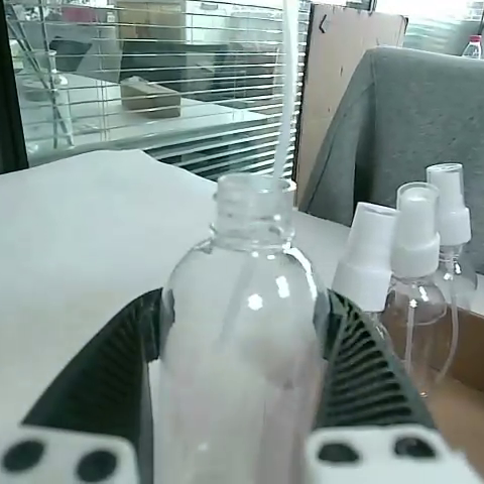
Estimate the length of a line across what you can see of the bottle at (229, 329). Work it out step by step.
Actual size ≈ 4.4 cm
Opposite edges: (161, 326), (325, 334)
Apparent size = √((325 − 161)² + (334 − 326)²) = 164 px
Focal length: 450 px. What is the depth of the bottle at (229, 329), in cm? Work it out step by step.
Depth = focal length × actual size / apparent size = 450 × 4.4 / 164 = 12.1 cm
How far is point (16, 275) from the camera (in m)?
0.397
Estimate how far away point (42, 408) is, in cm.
8.4
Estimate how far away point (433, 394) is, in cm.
29.8
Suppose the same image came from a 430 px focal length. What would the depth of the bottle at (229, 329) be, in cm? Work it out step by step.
Depth = focal length × actual size / apparent size = 430 × 4.4 / 164 = 11.5 cm
